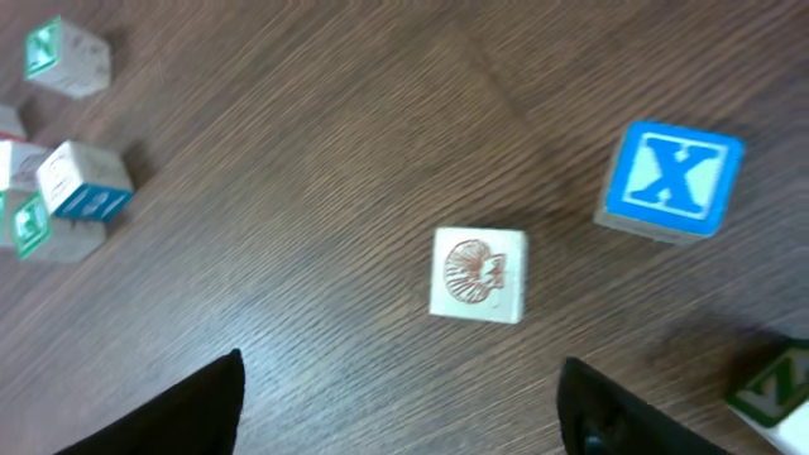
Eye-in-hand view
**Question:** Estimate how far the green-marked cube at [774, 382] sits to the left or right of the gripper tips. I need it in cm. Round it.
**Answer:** right 11 cm

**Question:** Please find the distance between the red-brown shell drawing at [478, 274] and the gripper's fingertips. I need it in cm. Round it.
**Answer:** 5 cm

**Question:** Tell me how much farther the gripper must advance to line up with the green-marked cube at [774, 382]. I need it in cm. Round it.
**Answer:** 2 cm

